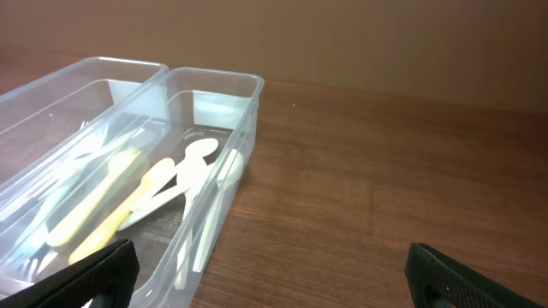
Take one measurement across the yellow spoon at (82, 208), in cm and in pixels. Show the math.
Actual span: about 15.7 cm
Opposite edges: (51, 246), (133, 148)
Span in pixels = sqrt((133 - 51)^2 + (246 - 148)^2) = 128 px
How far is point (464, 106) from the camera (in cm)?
55.9
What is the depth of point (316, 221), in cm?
31.1
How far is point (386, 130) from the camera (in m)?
0.47
